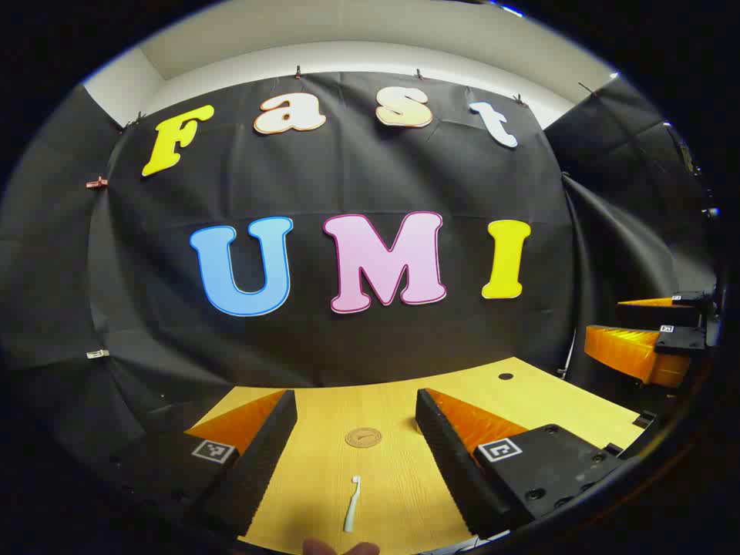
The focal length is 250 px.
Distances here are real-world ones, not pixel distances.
- Euclidean distance the spot at pixel x=551, y=230 to the spot at pixel x=395, y=371: 87 cm
- distance between the spot at pixel x=278, y=176 and the spot at pixel x=287, y=365: 70 cm
- the spot at pixel x=506, y=169 to the spot at pixel x=462, y=385 dist: 89 cm
- farther from camera (the spot at pixel x=395, y=371 vs the spot at pixel x=278, y=176): The spot at pixel x=395, y=371
